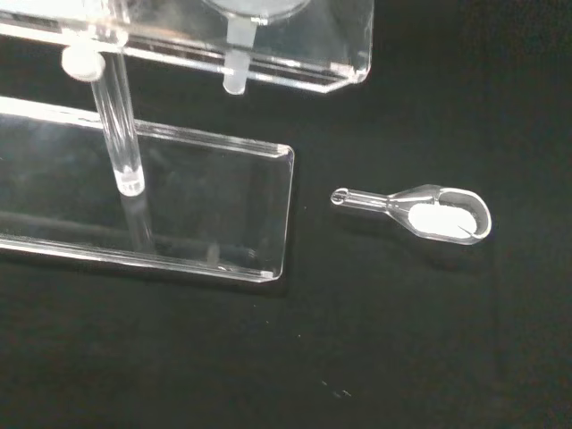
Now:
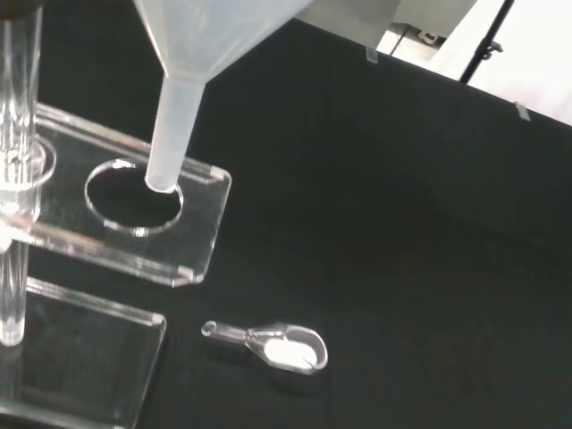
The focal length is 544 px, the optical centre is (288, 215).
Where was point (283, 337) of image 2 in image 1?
[434, 201]
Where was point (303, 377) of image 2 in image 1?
[459, 248]
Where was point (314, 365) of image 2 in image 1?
[473, 233]
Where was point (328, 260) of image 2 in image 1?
[486, 99]
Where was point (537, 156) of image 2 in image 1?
out of view
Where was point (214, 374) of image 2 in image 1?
[351, 249]
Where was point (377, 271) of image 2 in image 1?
[552, 108]
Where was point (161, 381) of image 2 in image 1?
[289, 258]
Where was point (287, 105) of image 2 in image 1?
out of view
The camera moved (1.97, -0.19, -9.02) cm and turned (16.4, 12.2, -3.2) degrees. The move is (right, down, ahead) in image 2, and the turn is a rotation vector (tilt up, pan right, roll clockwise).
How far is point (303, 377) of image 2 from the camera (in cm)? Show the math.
In image 1: (459, 248)
Lens distortion: small
With the camera's turn undone = (459, 248) rotated by (-16.4, -12.2, 3.2) degrees = (337, 414)
Disparity in y = 414 - 377 = 37 px
Pixels from centre = 414 - 215 = 199 px
Depth = (focal length × move down - pixels from centre × move ahead) / disparity = (544 × (-0.19) - 199 × (-9.02)) / 37 = (-103.36 - (-1794.98)) / 37 = 1691.62 / 37 = 45.7 cm
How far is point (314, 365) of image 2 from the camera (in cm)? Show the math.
In image 1: (473, 233)
Lens distortion: small
With the camera's turn undone = (473, 233) rotated by (-16.4, -12.2, 3.2) degrees = (351, 398)
Disparity in x = 351 - 314 = 37 px
Pixels from centre = 351 - 288 = 63 px
Depth = (focal length × move right - pixels from centre × move ahead) / disparity = (544 × 1.97 - 63 × (-9.02)) / 37 = (1071.68 - (-568.26)) / 37 = 1639.94 / 37 = 44.3 cm
